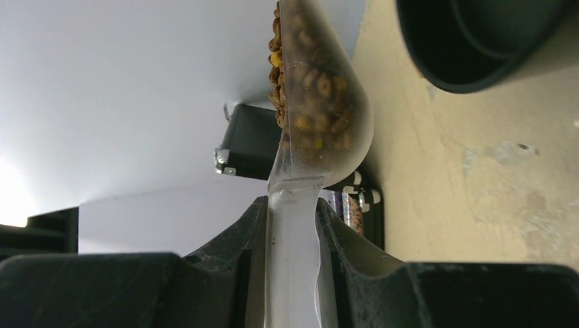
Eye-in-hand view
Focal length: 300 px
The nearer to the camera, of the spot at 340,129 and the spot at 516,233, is the spot at 340,129.
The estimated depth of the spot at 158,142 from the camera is 72.8 centimeters.
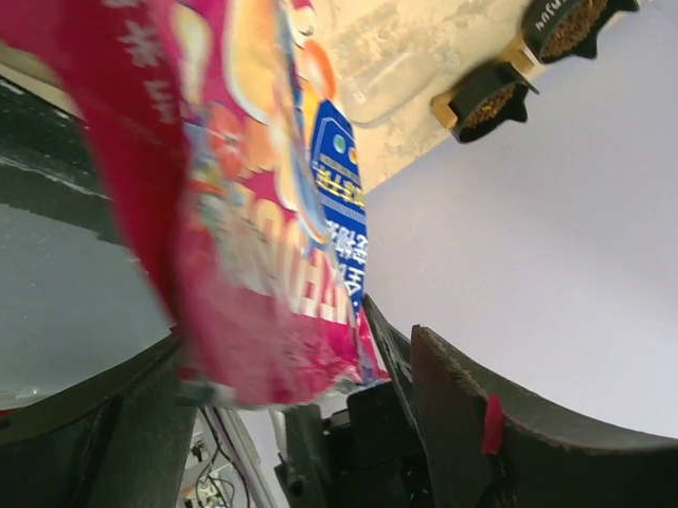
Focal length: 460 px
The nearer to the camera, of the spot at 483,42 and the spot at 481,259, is the spot at 483,42.
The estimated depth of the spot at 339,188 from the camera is 29.7 centimeters.
